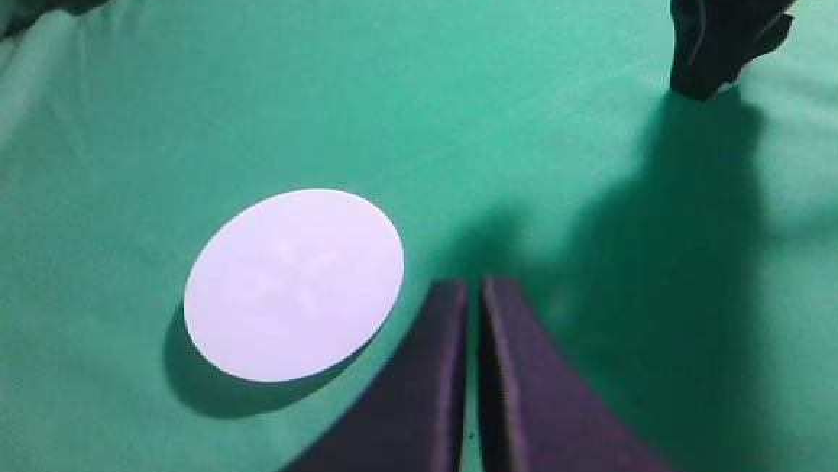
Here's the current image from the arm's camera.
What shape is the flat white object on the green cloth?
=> Round
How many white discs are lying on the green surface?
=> One
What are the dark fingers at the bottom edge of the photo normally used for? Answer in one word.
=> Gripping
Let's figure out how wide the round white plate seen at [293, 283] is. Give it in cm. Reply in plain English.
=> 11.8 centimeters wide.
